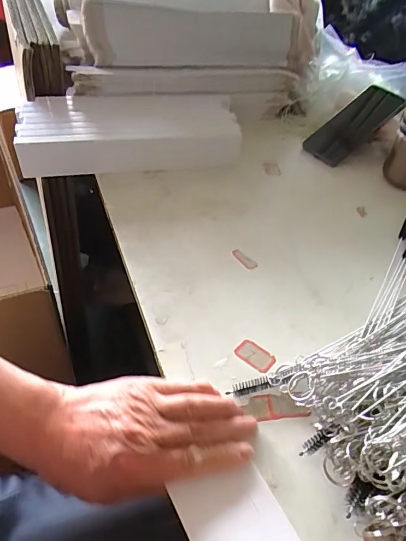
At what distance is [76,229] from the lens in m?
1.074

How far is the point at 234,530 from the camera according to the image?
0.883ft

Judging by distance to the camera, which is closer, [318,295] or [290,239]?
[318,295]

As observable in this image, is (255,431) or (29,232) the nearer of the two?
(255,431)

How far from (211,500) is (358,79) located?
683 millimetres

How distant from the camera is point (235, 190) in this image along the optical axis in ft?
1.854

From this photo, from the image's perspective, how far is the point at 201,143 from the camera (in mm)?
571

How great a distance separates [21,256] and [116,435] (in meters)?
0.899

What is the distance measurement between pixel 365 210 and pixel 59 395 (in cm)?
44.5

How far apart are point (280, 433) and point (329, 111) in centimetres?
56.5

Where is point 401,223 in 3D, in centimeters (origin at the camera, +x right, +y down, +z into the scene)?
(25.7, -6.0, 52.3)

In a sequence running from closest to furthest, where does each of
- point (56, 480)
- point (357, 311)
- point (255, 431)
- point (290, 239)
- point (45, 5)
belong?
point (56, 480) → point (255, 431) → point (357, 311) → point (290, 239) → point (45, 5)

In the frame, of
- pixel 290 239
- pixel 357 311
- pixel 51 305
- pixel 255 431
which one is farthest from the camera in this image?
pixel 51 305

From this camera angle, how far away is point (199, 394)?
317 mm

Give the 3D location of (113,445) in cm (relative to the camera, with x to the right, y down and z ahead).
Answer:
(-6.2, 12.1, 27.9)

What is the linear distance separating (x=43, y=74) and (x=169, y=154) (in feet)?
1.034

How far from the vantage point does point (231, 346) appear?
1.260 feet

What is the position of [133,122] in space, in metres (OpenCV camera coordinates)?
(-0.098, -0.208, 0.584)

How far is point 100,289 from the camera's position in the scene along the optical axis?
3.442 feet

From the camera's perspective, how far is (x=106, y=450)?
0.919 ft

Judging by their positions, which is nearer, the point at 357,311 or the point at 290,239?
the point at 357,311

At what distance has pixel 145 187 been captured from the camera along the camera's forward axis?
56.9cm

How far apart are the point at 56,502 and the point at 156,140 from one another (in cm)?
44.9
